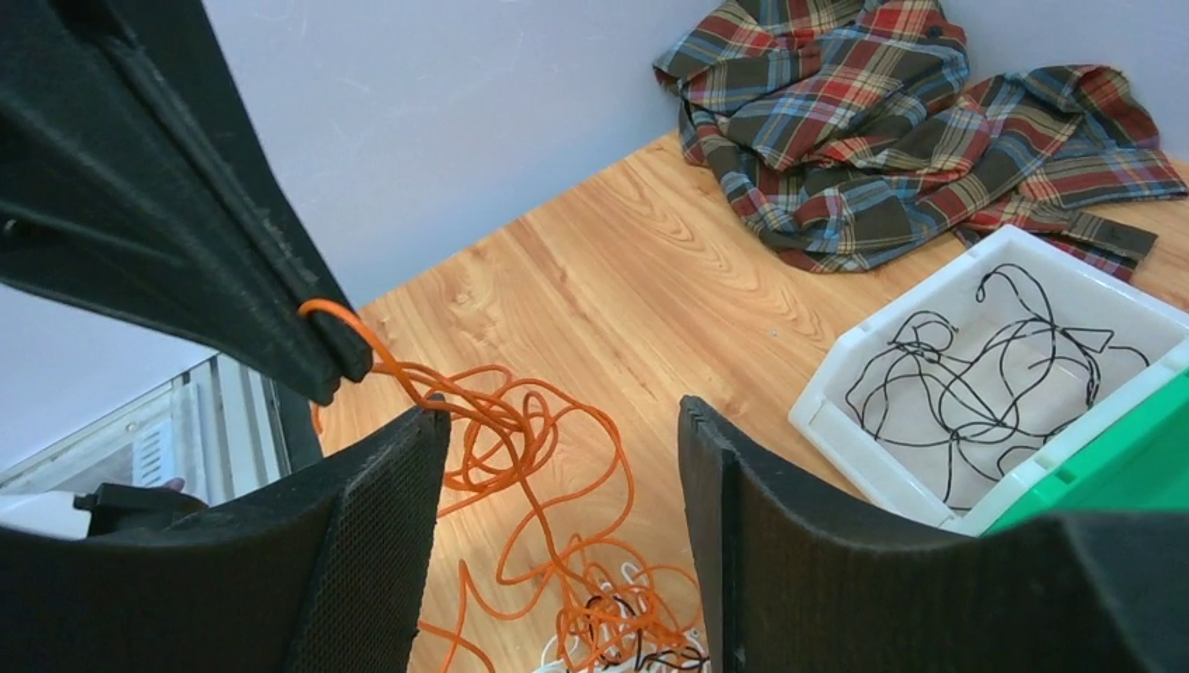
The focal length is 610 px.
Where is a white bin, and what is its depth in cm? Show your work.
Pixel: (898, 473)
Edge pixels: (852, 481), (1109, 277)
Size in pixels = √((1109 − 852)² + (481 − 277)²) = 328 px
Physical size ≈ 18.4 cm
Distance = focal length × physical size ÷ size in pixels = 610 × 18.4 ÷ 328 = 34.2 cm
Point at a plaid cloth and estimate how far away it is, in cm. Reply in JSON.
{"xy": [864, 154], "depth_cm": 51.7}
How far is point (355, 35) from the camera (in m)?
0.51
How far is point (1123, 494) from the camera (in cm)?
33.5
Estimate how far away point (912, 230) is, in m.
0.47
